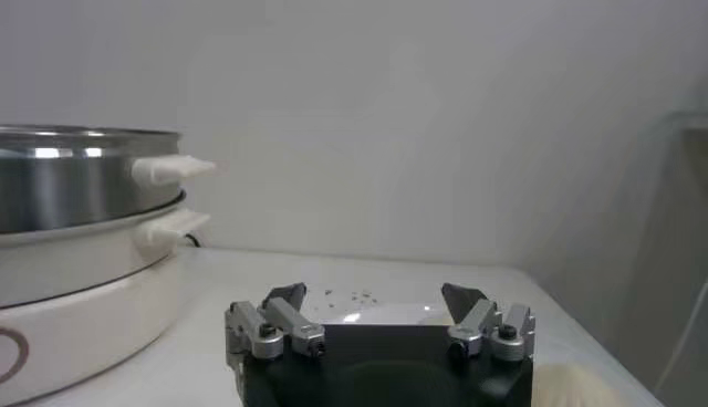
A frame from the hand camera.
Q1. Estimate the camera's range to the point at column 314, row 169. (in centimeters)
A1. 64.2 centimeters

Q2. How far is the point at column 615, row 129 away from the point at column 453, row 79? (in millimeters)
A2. 273 millimeters

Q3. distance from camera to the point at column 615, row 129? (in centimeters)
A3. 57.8 centimeters

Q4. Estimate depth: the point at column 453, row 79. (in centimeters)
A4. 58.8 centimeters

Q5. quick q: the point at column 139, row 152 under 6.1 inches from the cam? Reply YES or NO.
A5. NO

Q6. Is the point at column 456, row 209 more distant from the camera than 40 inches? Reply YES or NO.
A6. NO

